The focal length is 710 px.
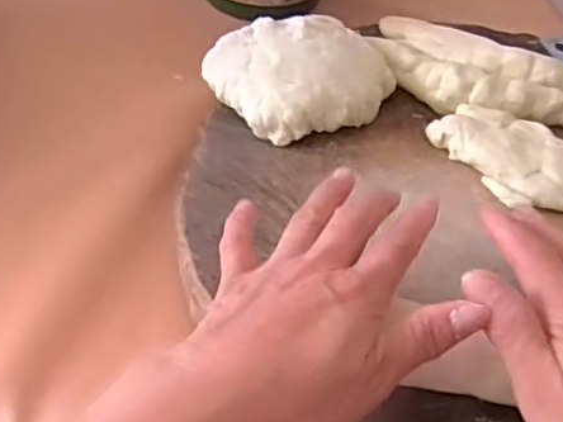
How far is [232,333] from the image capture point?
10.49 inches

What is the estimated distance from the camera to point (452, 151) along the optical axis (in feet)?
1.411

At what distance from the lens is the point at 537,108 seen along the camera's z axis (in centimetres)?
44.9

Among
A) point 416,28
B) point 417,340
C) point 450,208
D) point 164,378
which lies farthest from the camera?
point 416,28

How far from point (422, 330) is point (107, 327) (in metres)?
0.182

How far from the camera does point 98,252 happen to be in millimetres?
413

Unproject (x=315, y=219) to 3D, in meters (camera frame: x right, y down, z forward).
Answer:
(0.015, 0.004, 0.328)

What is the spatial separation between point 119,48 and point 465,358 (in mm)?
364

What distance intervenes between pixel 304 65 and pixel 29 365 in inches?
9.05

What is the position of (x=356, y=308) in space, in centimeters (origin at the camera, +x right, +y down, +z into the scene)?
(2.9, 3.8, 27.7)

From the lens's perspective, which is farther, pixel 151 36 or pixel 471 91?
pixel 151 36

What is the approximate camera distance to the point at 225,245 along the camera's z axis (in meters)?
0.329

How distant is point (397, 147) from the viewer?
43.8 cm

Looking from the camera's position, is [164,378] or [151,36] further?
[151,36]

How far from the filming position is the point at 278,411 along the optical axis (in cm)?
24.9

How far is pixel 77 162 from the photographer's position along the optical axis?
45.7 centimetres

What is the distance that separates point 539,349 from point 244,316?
11.2 centimetres

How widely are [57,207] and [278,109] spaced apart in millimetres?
146

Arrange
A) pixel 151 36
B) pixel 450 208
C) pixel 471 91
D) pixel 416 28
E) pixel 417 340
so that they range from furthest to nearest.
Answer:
1. pixel 151 36
2. pixel 416 28
3. pixel 471 91
4. pixel 450 208
5. pixel 417 340

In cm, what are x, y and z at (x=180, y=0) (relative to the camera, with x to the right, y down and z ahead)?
(-8.5, -17.8, 60.5)

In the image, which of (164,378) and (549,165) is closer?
(164,378)

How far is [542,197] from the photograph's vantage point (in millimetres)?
403
